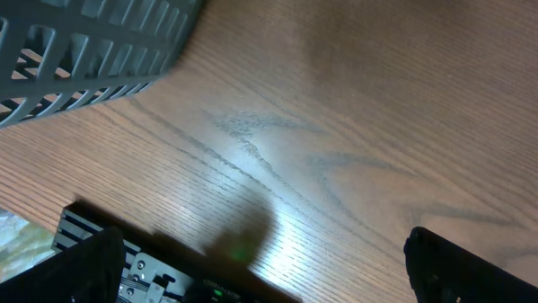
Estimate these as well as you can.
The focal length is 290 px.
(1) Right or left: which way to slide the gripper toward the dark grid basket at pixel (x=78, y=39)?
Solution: left
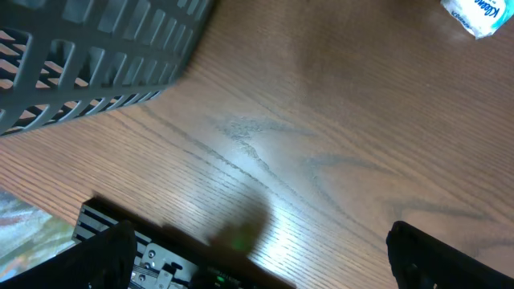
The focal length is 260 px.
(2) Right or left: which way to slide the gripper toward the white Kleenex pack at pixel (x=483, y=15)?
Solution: right
